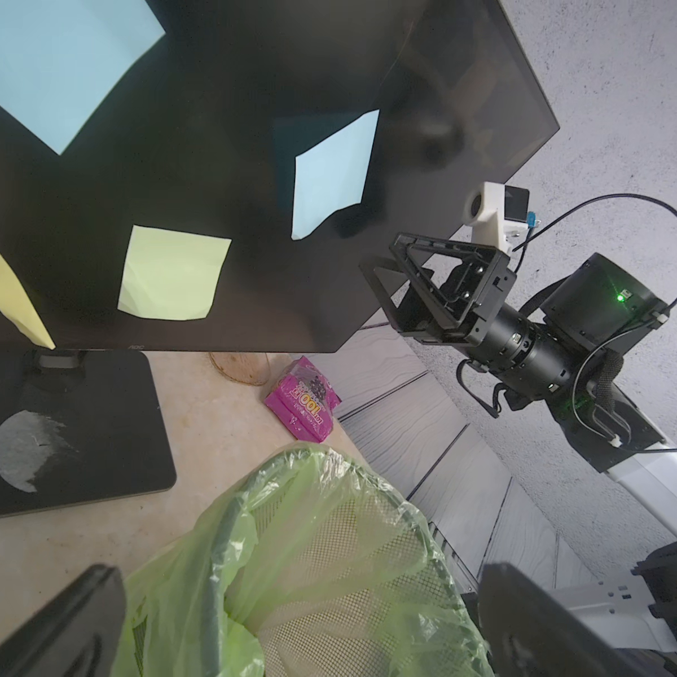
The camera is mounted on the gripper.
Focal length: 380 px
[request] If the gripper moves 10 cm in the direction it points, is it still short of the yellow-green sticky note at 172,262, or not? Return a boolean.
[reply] true
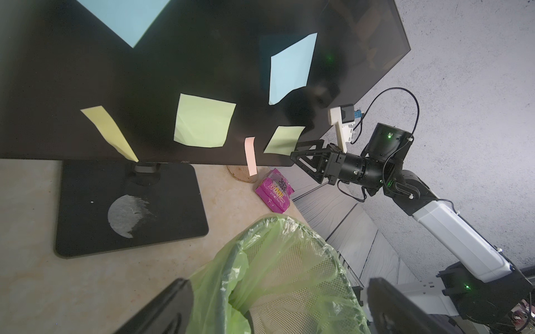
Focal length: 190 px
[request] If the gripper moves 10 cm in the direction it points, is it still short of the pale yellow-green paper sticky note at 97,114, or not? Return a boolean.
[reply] true
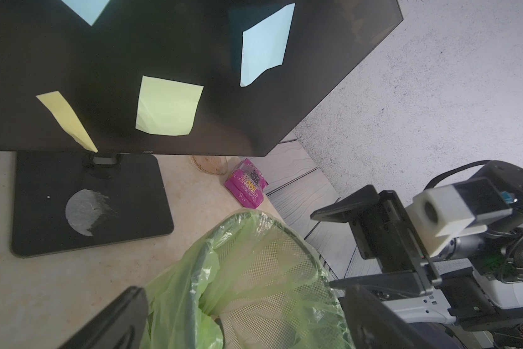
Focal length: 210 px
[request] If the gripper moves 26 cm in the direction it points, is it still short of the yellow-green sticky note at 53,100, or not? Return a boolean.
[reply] false
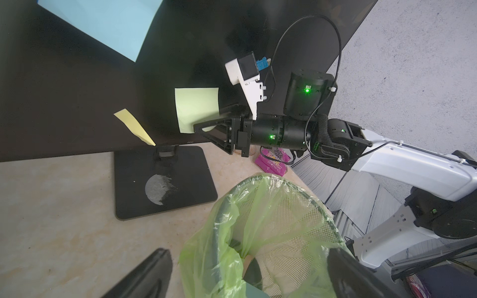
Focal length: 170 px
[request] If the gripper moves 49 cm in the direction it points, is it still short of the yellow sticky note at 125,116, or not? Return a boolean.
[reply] false
